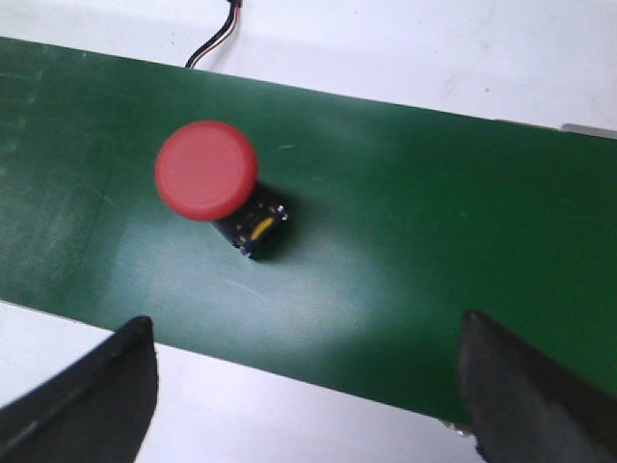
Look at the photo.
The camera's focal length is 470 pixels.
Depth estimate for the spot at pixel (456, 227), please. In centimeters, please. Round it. approximately 23 cm
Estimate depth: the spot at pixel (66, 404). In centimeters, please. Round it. approximately 8 cm
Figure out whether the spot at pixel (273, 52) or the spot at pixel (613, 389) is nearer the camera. the spot at pixel (613, 389)
